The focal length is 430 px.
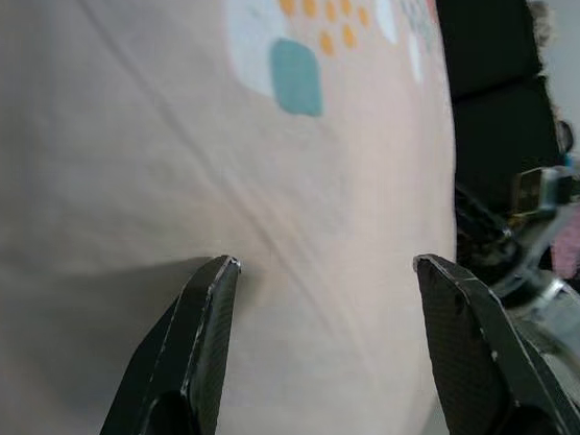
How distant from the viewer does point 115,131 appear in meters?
0.091

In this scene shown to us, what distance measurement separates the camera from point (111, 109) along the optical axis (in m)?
0.091

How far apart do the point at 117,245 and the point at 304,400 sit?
0.263 ft

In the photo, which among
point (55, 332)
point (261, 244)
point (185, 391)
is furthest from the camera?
point (261, 244)

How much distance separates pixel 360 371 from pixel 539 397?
0.352 feet

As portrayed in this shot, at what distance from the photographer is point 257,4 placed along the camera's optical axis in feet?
0.393

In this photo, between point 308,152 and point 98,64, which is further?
point 308,152

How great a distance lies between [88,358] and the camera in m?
0.089

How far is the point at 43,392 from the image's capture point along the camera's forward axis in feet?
0.282

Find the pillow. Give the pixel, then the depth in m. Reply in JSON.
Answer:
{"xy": [268, 182], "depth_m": 0.119}

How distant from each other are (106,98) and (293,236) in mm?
62

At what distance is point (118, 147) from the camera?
0.092 m

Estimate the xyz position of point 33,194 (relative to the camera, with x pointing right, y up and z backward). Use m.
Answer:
(-0.052, 0.005, -0.086)

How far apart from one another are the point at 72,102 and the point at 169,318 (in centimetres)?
4.8

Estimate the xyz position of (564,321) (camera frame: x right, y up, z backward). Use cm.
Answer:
(19.2, -7.3, -29.7)

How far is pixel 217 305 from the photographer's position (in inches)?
3.43

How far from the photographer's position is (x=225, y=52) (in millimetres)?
113

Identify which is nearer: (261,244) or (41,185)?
(41,185)
